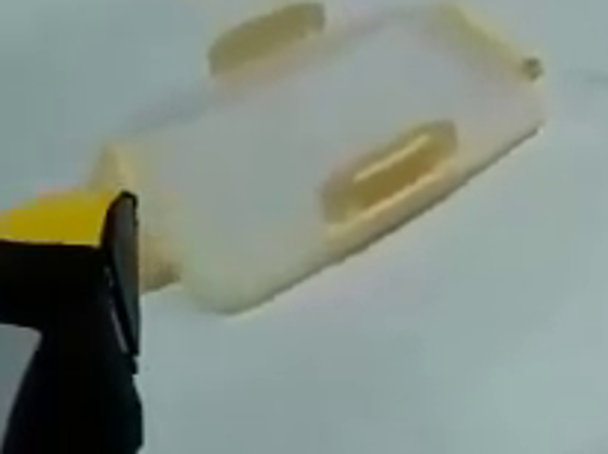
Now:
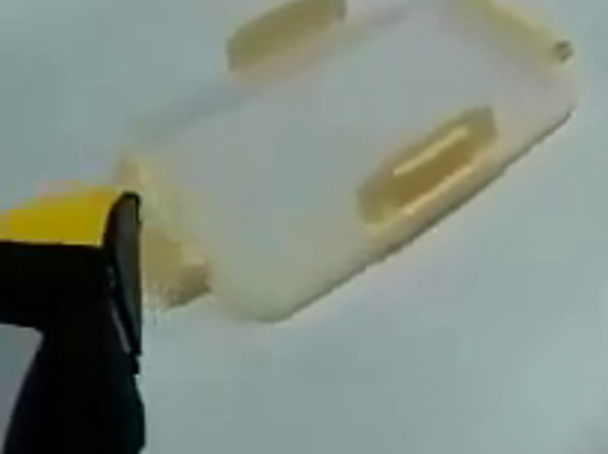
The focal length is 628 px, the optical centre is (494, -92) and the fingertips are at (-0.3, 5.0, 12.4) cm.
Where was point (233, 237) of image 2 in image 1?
[204, 234]
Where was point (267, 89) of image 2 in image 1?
[247, 96]
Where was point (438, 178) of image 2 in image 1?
[400, 184]
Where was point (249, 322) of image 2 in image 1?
[211, 313]
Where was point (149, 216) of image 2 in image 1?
[142, 216]
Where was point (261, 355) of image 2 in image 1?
[232, 347]
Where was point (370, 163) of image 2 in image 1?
[333, 168]
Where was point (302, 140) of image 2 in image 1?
[275, 144]
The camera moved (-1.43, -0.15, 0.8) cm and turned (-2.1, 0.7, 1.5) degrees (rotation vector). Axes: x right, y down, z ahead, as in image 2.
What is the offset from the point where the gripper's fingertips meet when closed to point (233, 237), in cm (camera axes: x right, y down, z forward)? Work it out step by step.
Same point in image 1: (204, 234)
Lens distortion: too large to triangulate
Depth by eye ≈ 19.0 cm
Right of the camera ≈ -9.4 cm
Down from the camera ≈ 11.9 cm
Offset = (right, down, depth) − fingertips = (-9.4, 11.9, 19.0) − (-0.3, 5.0, 12.4) = (-9.1, 6.9, 6.6) cm
Would closing now pinch that exact spot? no
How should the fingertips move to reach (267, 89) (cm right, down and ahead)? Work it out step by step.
Same point in image 1: (247, 96)
Lens distortion: too large to triangulate
Depth by eye ≈ 25.8 cm
Right of the camera ≈ -10.1 cm
Down from the camera ≈ 8.1 cm
Offset = (right, down, depth) − fingertips = (-10.1, 8.1, 25.8) − (-0.3, 5.0, 12.4) = (-9.8, 3.1, 13.4) cm
Would closing now pinch that exact spot? no
